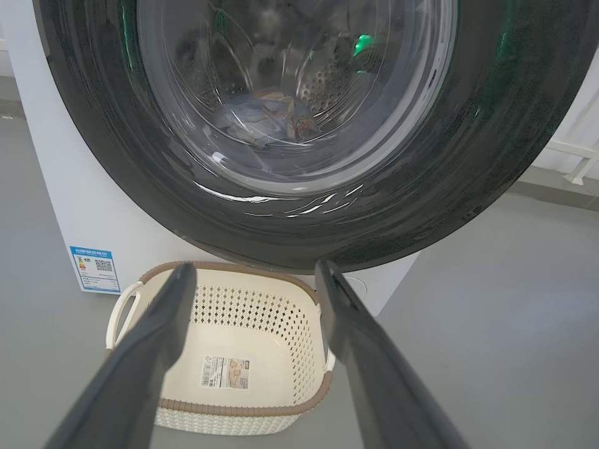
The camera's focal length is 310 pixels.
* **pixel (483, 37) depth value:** 10.6 inches.
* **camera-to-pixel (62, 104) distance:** 12.2 inches.
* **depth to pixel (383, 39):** 12.6 inches.
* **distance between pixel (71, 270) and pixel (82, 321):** 5.0 inches.
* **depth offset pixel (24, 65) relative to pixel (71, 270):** -10.1 inches.
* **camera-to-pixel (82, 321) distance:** 18.8 inches.
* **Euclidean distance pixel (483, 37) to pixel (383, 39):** 3.6 inches.
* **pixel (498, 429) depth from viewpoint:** 20.6 inches.
